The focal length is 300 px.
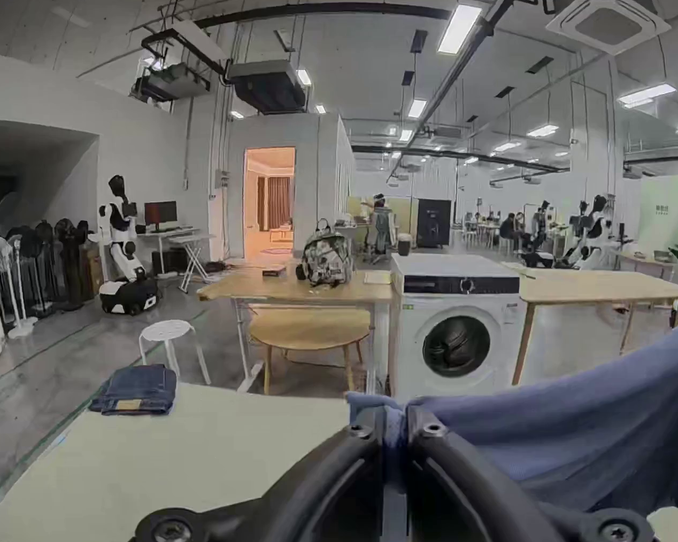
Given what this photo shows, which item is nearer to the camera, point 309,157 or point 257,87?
point 257,87

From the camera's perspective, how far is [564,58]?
4.679 metres

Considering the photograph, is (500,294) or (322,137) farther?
(322,137)

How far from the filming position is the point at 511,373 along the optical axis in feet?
4.500

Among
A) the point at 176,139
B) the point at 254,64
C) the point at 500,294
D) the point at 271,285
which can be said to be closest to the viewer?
the point at 500,294

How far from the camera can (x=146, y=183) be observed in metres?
4.648

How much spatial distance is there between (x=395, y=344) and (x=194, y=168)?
5.618 meters

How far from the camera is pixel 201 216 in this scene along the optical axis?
18.306ft

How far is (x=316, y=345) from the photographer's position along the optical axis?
1.557 metres

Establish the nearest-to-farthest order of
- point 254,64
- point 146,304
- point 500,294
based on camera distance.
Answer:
point 500,294
point 146,304
point 254,64

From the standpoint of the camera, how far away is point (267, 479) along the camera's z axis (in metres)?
0.559

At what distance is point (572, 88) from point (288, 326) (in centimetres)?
765.9

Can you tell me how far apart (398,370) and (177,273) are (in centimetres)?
457.1

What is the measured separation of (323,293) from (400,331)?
0.409 metres

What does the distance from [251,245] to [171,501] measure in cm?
652.9

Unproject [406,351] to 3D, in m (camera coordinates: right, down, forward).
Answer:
(0.315, 0.385, 1.390)

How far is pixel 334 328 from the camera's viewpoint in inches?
68.64

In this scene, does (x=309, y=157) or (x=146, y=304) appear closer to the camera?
(x=146, y=304)

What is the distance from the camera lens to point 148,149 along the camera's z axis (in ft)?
15.047

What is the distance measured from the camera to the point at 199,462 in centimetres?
58.3

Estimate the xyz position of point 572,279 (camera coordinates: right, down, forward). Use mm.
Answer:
(1550, 55, 1623)

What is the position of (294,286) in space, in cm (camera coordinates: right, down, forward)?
(-22.8, 7.7, 156.2)

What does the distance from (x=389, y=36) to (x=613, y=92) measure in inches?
208.87
